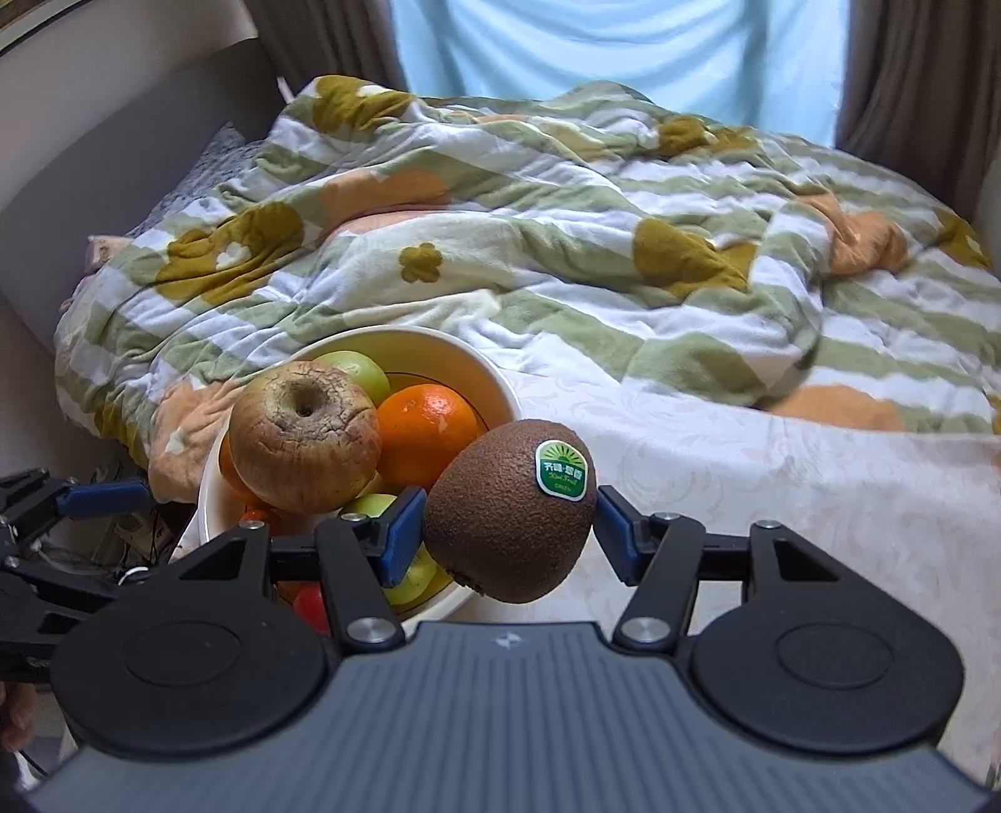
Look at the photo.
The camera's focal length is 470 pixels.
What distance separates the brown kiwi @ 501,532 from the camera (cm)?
Somewhere near 11 cm.

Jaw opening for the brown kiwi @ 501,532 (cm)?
About 4 cm.

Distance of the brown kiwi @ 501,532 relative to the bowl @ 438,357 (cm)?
Somewhere around 17 cm.

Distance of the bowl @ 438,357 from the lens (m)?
The depth is 0.27 m.

